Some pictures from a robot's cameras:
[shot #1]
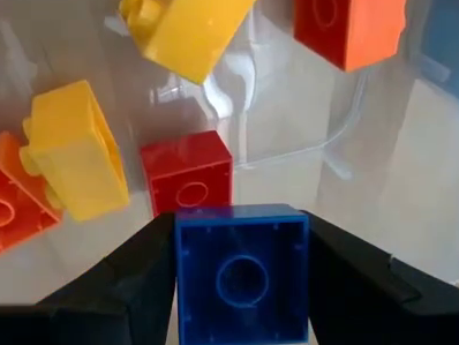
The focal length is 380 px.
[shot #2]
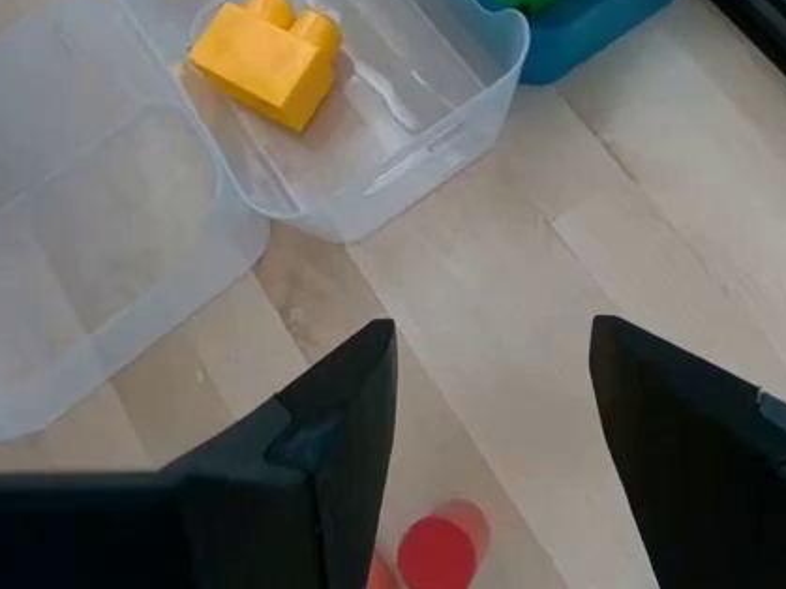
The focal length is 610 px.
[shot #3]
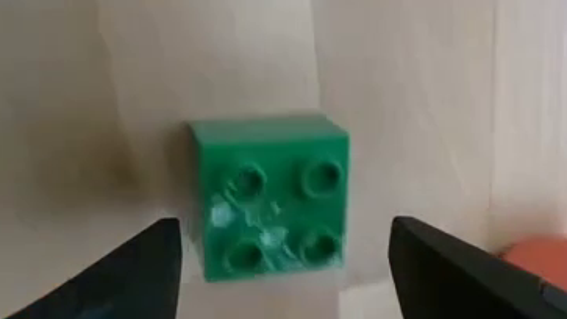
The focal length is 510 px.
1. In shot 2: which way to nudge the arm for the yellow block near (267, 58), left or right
Left
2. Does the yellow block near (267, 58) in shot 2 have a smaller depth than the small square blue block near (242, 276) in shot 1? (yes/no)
No
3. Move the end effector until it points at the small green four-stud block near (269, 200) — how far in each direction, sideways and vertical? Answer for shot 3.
0.004 m left, 0.011 m up
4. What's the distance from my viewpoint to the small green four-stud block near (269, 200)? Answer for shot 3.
Around 0.106 m
